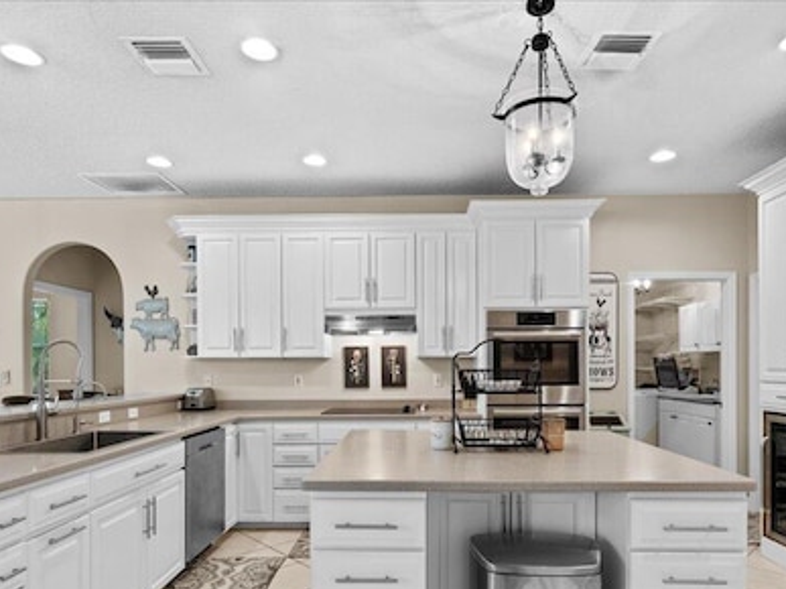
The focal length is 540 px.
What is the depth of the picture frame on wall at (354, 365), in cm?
489.1
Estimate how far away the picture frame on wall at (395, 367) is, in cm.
487.5
